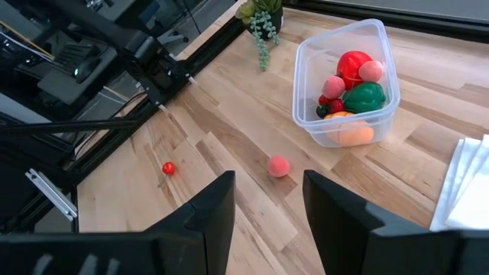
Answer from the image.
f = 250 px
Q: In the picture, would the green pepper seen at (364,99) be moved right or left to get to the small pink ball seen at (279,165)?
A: left
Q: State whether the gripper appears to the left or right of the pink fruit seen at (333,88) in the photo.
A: left
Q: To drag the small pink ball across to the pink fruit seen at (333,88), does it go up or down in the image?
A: up
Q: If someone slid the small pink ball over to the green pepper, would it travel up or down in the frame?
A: up
